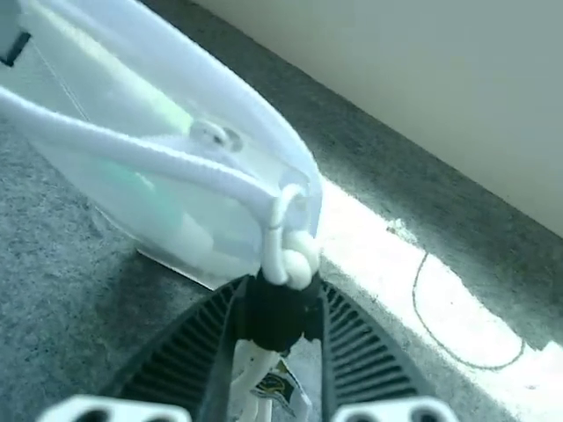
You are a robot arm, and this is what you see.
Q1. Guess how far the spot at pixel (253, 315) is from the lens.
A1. Roughly 11.8 cm.

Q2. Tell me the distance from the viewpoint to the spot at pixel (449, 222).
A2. Roughly 38.2 cm.

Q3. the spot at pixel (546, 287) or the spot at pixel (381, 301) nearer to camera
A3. The spot at pixel (381, 301).

